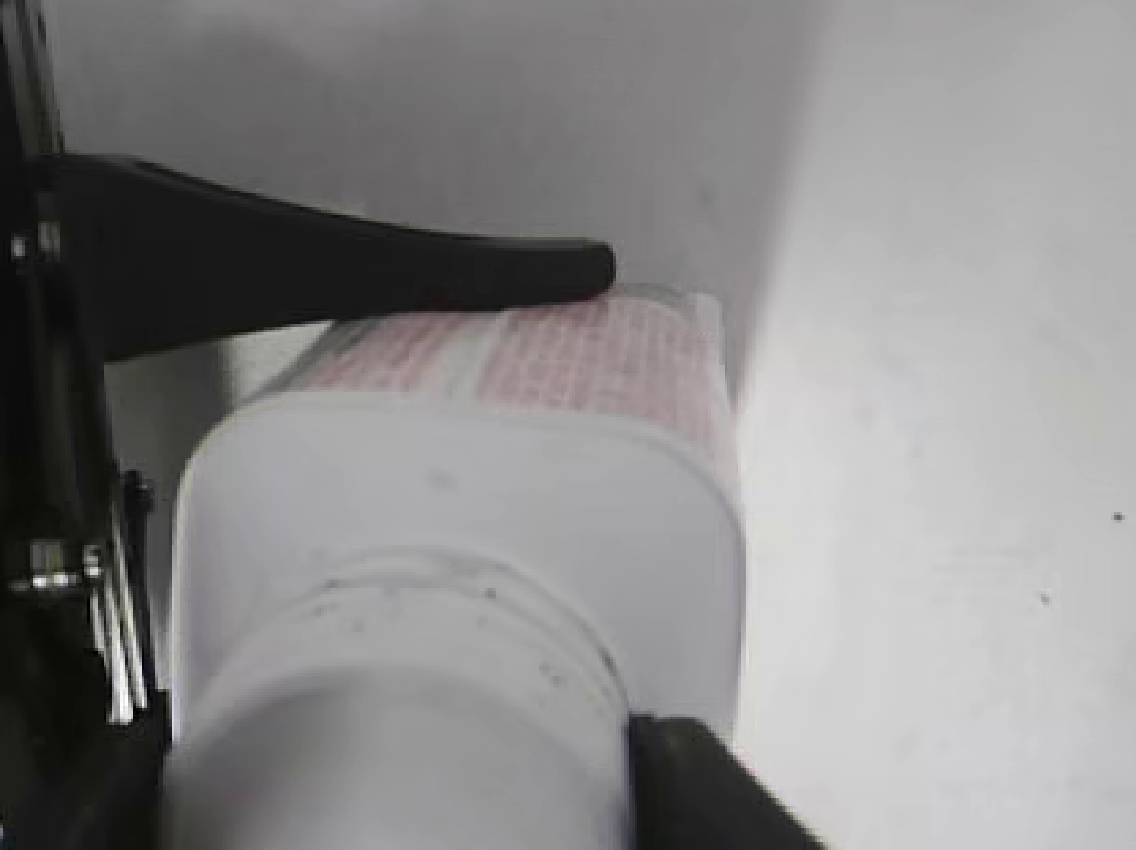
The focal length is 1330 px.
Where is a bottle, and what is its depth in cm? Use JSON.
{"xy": [459, 554], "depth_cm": 11.9}
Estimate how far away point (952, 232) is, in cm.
19.7
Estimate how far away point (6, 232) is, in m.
0.164
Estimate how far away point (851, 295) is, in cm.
20.3
